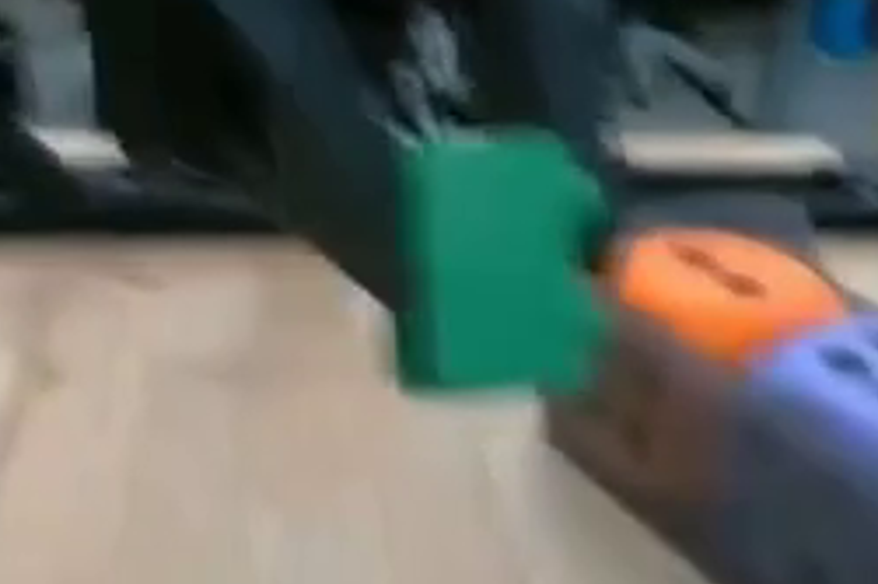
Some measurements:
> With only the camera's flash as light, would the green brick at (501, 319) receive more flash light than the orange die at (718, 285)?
Yes
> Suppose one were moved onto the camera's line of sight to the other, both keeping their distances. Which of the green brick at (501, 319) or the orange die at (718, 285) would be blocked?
The orange die
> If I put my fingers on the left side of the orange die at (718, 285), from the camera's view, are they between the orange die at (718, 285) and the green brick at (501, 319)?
Yes
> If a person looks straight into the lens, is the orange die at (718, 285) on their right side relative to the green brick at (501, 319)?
No
